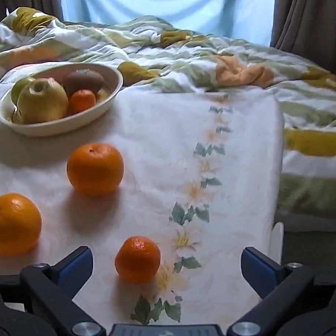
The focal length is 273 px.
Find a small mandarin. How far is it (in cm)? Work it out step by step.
Pixel: (137, 259)
Edges: (118, 250), (157, 272)
Size in the image = √((157 − 118)² + (272 − 250)²) = 45 px
Actual size ≈ 3.3 cm
Depth = focal length × actual size ÷ size in the image = 273 × 3.3 ÷ 45 = 20.0 cm
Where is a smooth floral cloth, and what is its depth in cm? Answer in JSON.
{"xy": [238, 134], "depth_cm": 33.0}
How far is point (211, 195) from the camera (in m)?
0.264
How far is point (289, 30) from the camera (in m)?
1.048
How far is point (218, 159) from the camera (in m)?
0.297
